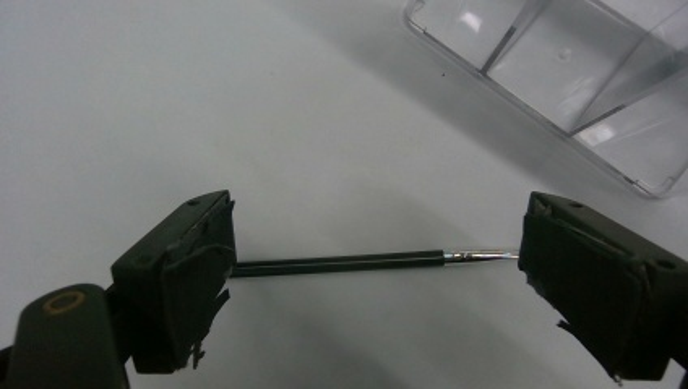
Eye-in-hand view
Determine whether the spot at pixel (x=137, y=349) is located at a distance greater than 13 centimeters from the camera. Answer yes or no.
No
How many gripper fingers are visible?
Two
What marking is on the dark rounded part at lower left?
A brownish ring
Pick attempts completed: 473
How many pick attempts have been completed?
473 pick attempts have been completed.
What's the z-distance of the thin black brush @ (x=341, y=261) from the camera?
Roughly 13.7 centimeters
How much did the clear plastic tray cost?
Can't tell from the photo
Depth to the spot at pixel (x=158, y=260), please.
Roughly 6.5 centimeters
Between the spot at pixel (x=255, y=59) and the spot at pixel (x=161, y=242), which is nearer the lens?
The spot at pixel (x=161, y=242)
